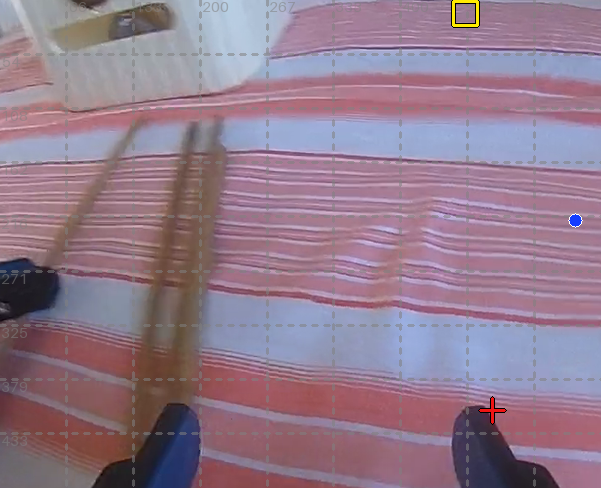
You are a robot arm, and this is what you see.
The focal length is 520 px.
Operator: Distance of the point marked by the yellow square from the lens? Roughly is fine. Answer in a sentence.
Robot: The scene depth at the point marked by the yellow square is 32cm.
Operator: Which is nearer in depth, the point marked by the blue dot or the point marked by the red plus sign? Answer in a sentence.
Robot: Of the point marked by the blue dot and the point marked by the red plus sign, nearest the camera position is the point marked by the red plus sign.
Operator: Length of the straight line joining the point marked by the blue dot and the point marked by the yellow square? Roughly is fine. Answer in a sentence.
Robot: A string stretched from the point marked by the blue dot to the point marked by the yellow square would measure 20cm.
